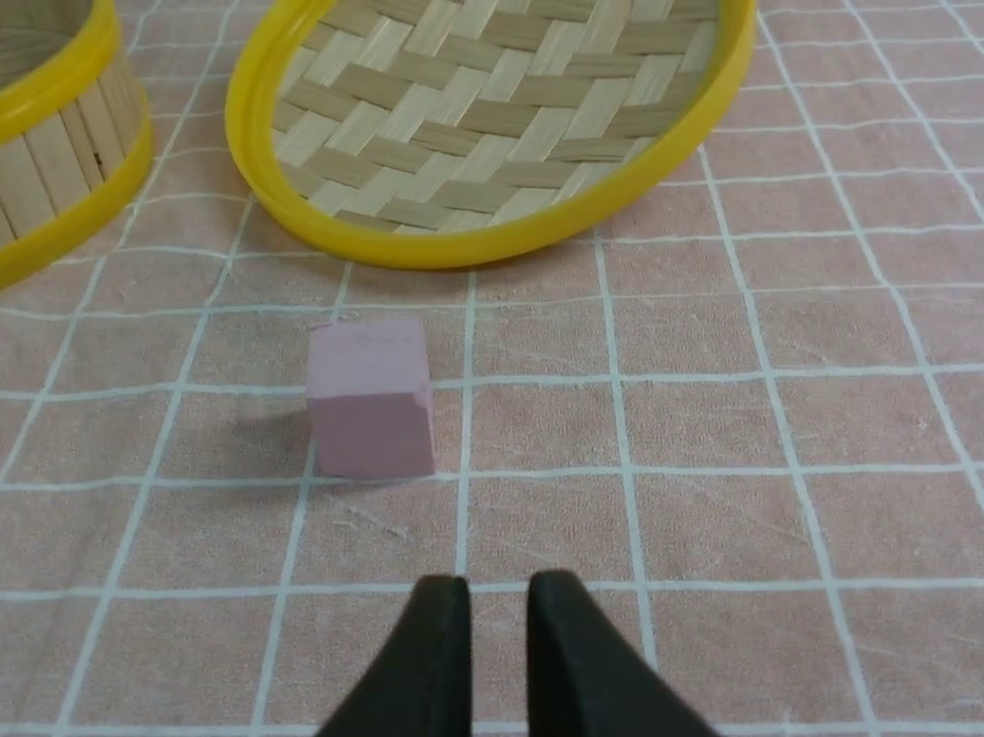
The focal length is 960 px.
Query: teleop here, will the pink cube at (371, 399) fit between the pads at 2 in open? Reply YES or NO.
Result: YES
